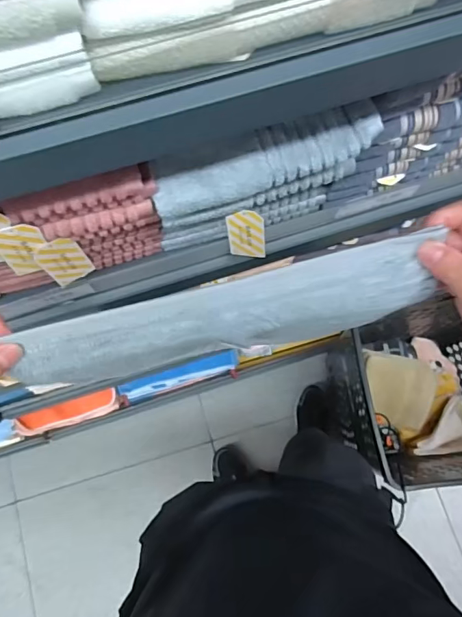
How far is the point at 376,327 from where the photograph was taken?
138.5 cm

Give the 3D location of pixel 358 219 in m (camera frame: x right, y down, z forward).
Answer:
(0.157, -0.110, 0.571)

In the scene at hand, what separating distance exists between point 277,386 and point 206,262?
1.034m

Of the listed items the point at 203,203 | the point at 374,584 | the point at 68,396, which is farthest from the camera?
the point at 68,396

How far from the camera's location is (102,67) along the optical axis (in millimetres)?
253

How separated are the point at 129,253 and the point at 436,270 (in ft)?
1.037

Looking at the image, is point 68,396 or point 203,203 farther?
point 68,396

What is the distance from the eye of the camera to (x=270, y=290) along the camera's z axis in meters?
0.335

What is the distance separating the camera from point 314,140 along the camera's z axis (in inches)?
15.46

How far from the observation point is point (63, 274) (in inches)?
17.88

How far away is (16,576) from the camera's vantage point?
142.7 centimetres

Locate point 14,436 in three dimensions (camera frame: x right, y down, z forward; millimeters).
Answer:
(-608, 359, 1274)

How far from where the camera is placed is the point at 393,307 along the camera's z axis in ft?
1.192

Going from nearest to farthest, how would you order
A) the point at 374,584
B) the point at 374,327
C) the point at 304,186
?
the point at 374,584 → the point at 304,186 → the point at 374,327

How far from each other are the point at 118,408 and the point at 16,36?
1.157 meters

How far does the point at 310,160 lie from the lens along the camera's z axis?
0.394 m

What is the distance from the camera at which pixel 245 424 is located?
150.6 cm

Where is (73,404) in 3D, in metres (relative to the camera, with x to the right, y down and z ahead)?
(-0.436, 0.264, 1.261)

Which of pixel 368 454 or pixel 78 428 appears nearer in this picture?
pixel 368 454

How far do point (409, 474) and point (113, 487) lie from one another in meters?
0.936

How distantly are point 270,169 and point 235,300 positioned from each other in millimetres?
130

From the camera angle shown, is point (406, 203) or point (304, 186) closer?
point (304, 186)

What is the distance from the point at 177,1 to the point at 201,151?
146 millimetres
